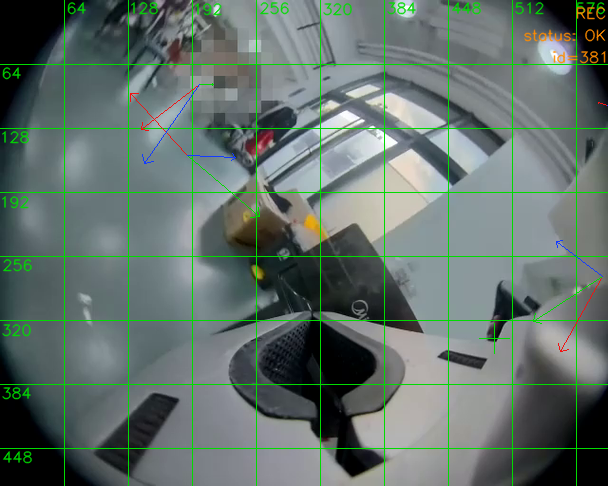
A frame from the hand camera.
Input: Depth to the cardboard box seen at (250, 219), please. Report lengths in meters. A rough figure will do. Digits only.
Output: 1.1
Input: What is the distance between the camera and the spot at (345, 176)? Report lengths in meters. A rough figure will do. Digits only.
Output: 1.9
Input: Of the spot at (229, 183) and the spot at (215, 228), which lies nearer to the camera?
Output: spot at (215, 228)
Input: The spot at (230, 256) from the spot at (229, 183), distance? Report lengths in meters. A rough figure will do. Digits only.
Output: 1.1
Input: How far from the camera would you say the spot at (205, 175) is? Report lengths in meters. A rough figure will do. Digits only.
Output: 1.3
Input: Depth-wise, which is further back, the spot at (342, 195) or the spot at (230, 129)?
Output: spot at (230, 129)
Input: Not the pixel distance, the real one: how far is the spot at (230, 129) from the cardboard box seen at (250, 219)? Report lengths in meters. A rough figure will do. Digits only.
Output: 2.9
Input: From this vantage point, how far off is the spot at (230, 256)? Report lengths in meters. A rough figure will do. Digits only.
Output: 1.1
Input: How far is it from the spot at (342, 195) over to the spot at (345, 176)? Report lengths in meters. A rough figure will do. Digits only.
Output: 0.3
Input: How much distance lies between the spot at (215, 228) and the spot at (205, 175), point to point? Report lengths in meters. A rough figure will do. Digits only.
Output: 0.8
